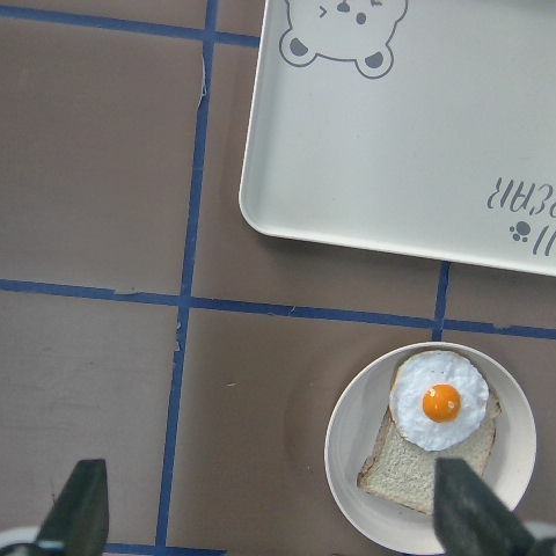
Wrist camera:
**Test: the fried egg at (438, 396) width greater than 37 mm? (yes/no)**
yes

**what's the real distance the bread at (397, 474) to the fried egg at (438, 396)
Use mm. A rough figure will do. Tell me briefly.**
Around 84 mm, point to point.

